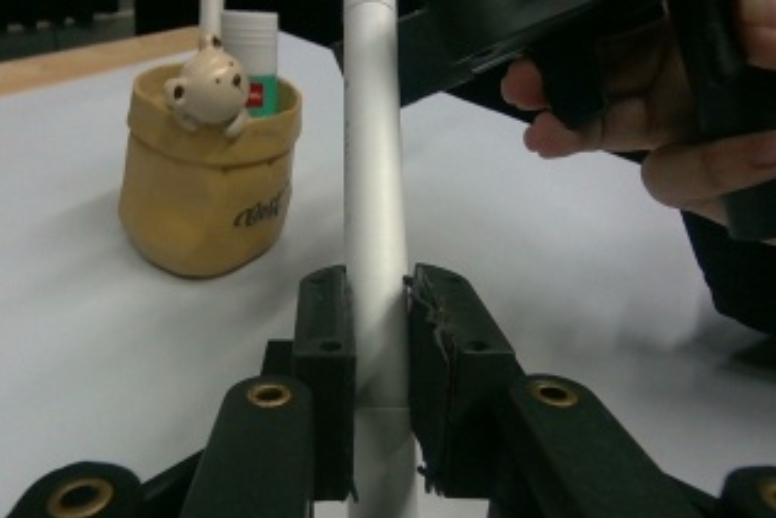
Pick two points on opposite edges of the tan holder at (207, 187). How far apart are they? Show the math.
Physical size ≈ 7.4 cm
Edges: (127, 162), (290, 185)
Apparent size = √((290 − 127)² + (185 − 162)²) = 165 px
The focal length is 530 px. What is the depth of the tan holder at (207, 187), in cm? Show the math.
Distance = focal length × physical size ÷ apparent size = 530 × 7.4 ÷ 165 = 23.8 cm
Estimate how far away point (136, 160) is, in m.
0.232
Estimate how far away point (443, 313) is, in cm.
8.0
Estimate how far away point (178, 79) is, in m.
0.190
